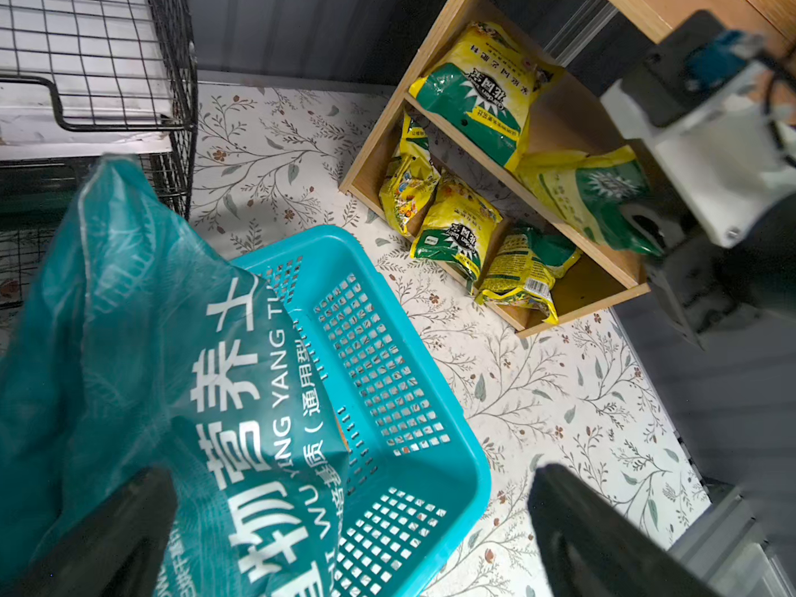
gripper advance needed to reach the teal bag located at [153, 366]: 5.2 cm.
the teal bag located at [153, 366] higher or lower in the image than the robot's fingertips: Higher.
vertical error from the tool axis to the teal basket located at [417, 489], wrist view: Down by 23.6 cm.
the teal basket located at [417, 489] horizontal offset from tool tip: Right by 6.4 cm.
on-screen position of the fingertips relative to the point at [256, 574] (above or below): Above.
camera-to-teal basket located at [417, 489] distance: 34.6 cm.
